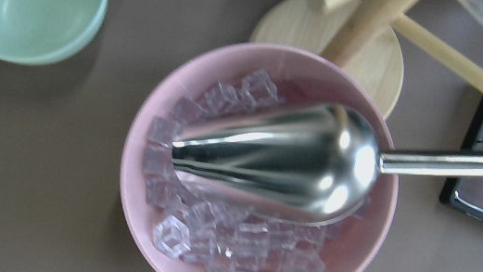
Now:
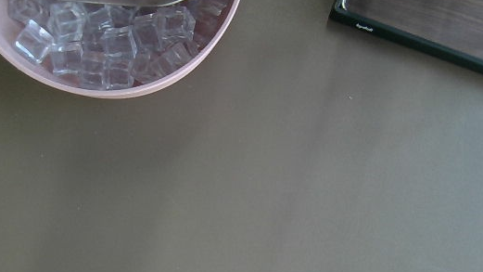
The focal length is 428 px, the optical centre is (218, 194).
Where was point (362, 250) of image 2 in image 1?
out of view
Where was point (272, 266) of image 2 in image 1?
out of view
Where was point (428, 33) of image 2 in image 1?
out of view
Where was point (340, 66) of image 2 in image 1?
[446, 248]
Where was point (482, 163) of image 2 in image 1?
out of view
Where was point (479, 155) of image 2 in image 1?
out of view
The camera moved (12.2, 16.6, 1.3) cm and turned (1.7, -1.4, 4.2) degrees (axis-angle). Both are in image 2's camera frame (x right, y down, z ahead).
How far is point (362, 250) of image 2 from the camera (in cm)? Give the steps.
Same point in image 1: out of view, so can't triangulate
Depth ≈ 39.0 cm
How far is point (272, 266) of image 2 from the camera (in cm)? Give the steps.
Same point in image 1: out of view, so can't triangulate
Depth ≈ 38.7 cm
